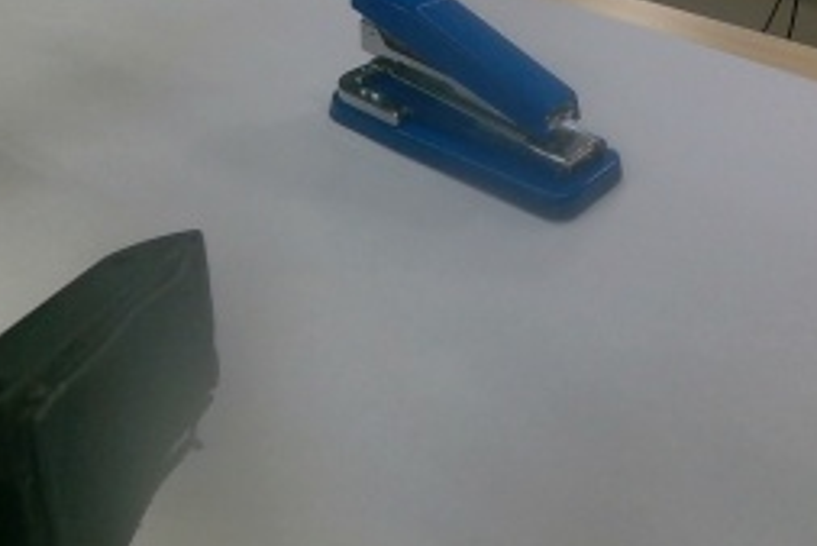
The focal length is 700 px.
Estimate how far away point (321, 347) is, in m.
0.21
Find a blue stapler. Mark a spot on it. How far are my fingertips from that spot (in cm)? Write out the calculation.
Where the fingertips would meet: pixel (532, 249), depth ≈ 11.2 cm
Blue stapler: pixel (450, 98), depth ≈ 29.5 cm
Forward = object depth − fingertip depth = 29.5 − 11.2 = 18.3 cm
Right of the fingertips ≈ -2.0 cm
Down from the fingertips ≈ -5.3 cm
Straight-line distance = √(forward² + right² + down²) = √(18.3² + (-2.0)² + (-5.3)²) = 19.2 cm
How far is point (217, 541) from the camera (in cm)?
16.4
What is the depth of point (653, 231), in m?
0.26
